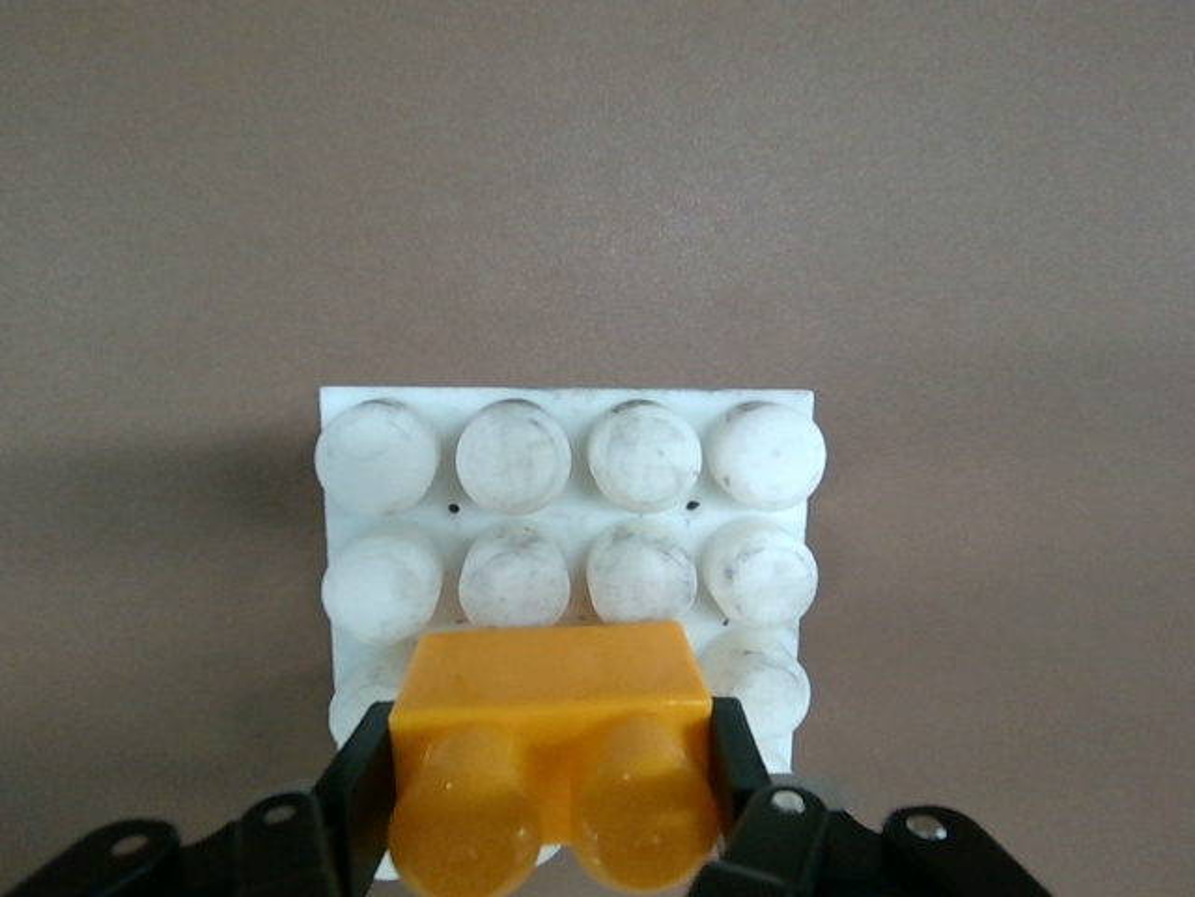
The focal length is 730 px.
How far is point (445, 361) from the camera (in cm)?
18.5
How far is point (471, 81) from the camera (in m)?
0.176
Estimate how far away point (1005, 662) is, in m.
0.218
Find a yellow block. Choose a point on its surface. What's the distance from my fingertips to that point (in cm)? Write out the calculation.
Where the fingertips would meet: pixel (557, 730), depth ~ 16.4 cm
Yellow block: pixel (566, 733), depth ~ 13.1 cm
Forward = object depth - fingertip depth = 13.1 - 16.4 = -3.3 cm
Right of the fingertips ~ 0.4 cm
Down from the fingertips ~ -1.2 cm
Total distance = sqrt(forward**2 + right**2 + down**2) = sqrt((-3.3)**2 + 0.4**2 + (-1.2)**2) = 3.5 cm
